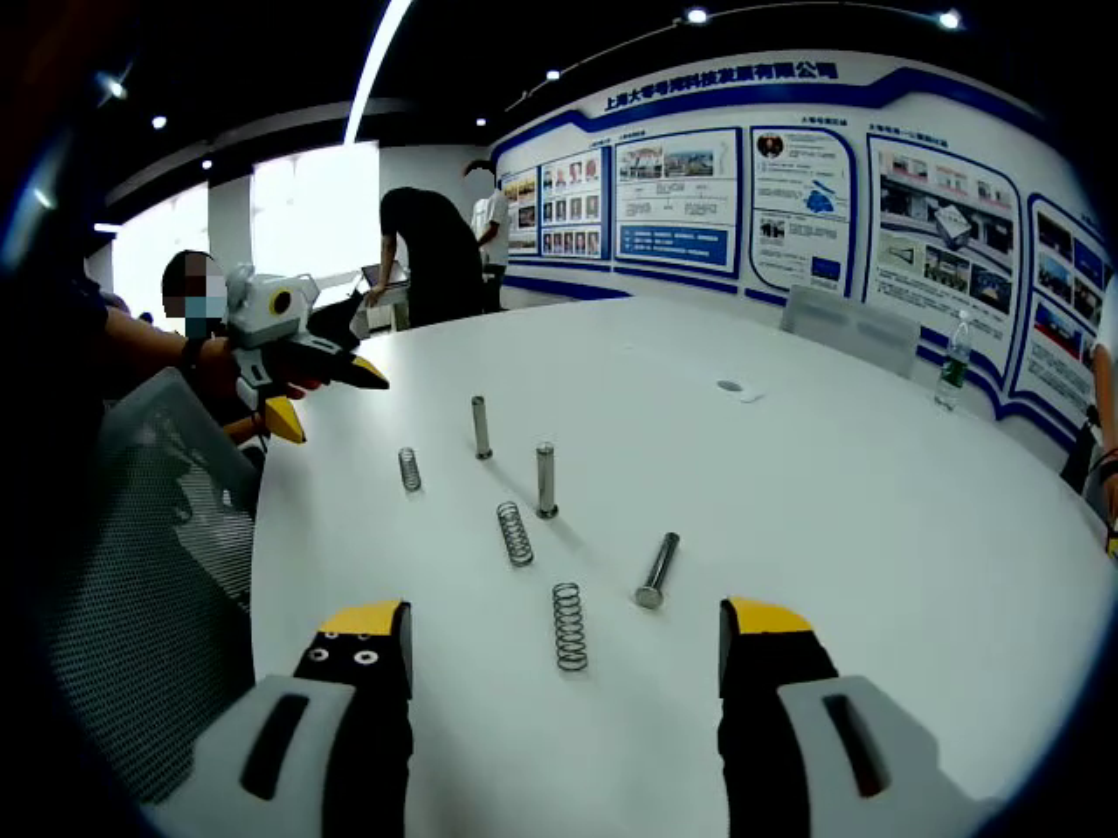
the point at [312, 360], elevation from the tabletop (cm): 10.2
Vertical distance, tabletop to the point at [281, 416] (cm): 8.8
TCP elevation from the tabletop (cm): 7.2
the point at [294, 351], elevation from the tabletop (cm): 11.5
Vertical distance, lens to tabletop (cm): 18.7
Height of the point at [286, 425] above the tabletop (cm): 8.1
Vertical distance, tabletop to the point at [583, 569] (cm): 0.0
